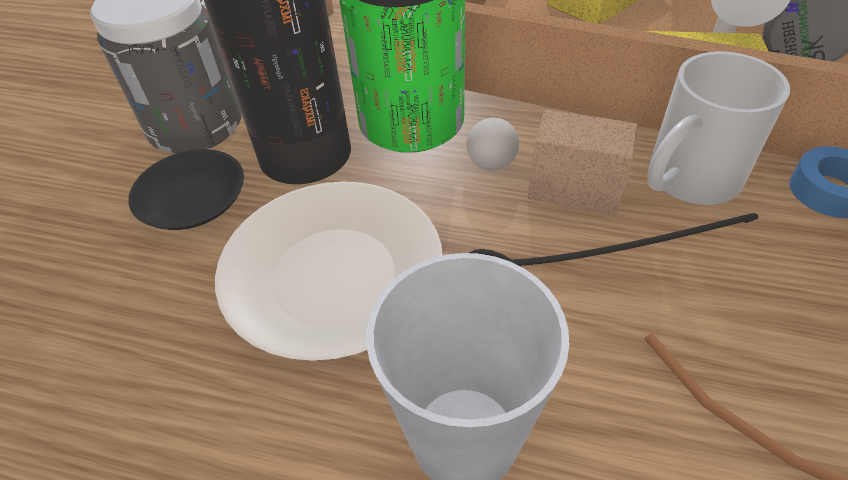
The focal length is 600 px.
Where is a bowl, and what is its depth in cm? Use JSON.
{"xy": [186, 189], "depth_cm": 46.2}
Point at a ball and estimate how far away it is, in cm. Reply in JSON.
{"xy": [492, 144], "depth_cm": 43.7}
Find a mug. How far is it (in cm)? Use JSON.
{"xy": [715, 128], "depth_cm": 38.6}
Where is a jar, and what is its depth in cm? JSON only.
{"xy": [169, 70], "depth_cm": 43.4}
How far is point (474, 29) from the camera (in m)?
0.490
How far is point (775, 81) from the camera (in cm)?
39.9
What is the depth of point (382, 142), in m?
0.477
